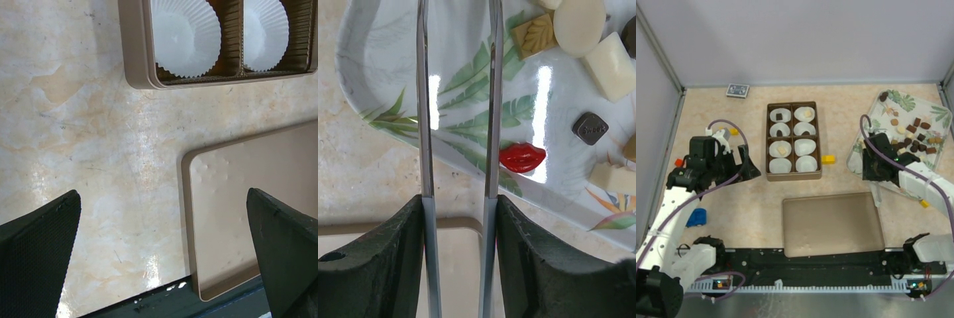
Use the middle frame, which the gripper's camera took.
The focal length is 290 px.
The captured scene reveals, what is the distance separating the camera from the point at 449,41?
7.08 inches

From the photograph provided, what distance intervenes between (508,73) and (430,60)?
50 millimetres

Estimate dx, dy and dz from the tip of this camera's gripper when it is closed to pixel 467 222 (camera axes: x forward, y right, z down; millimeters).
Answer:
(69, 1, 27)

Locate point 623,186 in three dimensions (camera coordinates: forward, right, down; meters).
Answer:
(0.183, 0.093, 0.017)

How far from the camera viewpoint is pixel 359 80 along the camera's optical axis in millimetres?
182

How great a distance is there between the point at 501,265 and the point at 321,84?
167 millimetres

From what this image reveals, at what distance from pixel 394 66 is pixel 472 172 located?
8.6 centimetres

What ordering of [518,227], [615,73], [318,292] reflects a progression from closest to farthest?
[318,292], [518,227], [615,73]

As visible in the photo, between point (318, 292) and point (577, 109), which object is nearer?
point (318, 292)

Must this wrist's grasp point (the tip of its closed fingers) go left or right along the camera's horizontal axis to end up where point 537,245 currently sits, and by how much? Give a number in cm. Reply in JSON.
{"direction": "right", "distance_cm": 2.5}

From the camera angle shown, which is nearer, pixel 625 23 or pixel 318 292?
pixel 318 292

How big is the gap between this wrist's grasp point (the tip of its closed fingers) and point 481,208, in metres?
0.07

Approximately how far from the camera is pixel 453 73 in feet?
0.61

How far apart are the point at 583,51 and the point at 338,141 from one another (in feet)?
0.56

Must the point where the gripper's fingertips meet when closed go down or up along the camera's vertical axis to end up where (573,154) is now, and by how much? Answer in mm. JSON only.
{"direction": "up", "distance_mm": 24}

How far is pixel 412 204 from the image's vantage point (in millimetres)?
122

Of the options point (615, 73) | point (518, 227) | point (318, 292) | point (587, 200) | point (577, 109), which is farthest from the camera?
point (587, 200)

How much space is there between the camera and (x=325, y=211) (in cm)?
21.5

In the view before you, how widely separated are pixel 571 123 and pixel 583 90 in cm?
2.3

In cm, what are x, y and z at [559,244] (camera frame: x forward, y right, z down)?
(8.7, 2.5, 2.6)

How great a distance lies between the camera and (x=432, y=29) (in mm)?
178

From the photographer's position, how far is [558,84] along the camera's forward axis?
188mm

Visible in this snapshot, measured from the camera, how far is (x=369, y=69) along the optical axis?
0.18 m

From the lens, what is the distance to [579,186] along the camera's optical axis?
21.0cm

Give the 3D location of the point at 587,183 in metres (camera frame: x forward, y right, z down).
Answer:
(0.209, 0.080, 0.018)

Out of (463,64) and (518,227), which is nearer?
(518,227)
